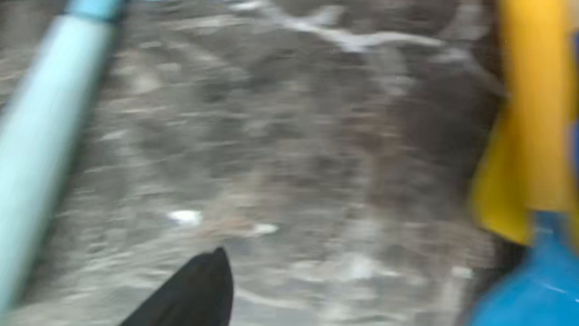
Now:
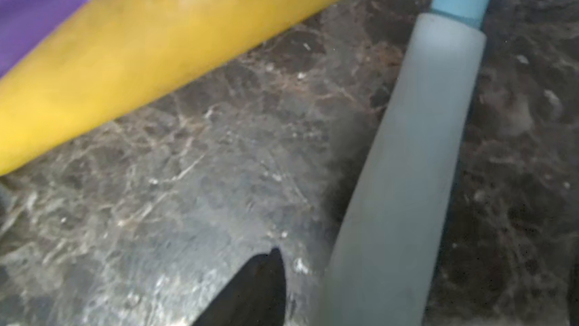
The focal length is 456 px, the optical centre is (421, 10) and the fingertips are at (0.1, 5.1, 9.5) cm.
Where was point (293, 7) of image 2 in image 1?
out of view
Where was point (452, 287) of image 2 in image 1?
[90, 199]
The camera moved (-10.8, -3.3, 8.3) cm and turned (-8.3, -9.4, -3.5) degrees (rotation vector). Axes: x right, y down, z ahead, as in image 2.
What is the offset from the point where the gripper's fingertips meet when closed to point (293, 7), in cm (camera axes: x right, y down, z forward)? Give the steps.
Same point in image 1: out of view, so can't triangulate
Estimated depth ≈ 8.2 cm
Right of the camera = (x − centre x) × depth ÷ focal length = (293 − 421) × 8.2 ÷ 456 = -2.3 cm
Down from the camera = (y − centre y) × depth ÷ focal length = (7 − 10) × 8.2 ÷ 456 = -0.1 cm
From the fingertips = (right, down, depth) − fingertips = (-2.3, -0.1, 8.2) − (0.1, 5.1, 9.5) = (-2.4, -5.2, -1.3) cm
Between the fingers? no
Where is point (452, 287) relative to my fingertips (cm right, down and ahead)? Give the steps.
Same point in image 1: (90, 199)
Lens distortion: small
Without the rotation = (90, 199) rotated by (8.3, 9.4, 3.5) degrees = (196, 96)
Shift in x = 196 − 452 = -256 px
Pixels from centre = 196 − 421 = -225 px
Depth = (focal length × move right − pixels from centre × move ahead) ÷ shift = (456 × (-10.8) − (-225) × 8.3) ÷ (-256) = (-4924.8 − (-1867.5)) ÷ (-256) = -3057.3 ÷ (-256) = 11.9 cm
Right of the camera ≈ 0.8 cm
Down from the camera ≈ 6.7 cm
From the fingertips = (right, down, depth) − fingertips = (0.8, 6.7, 11.9) − (0.1, 5.1, 9.5) = (0.7, 1.6, 2.4) cm
Between the fingers? no
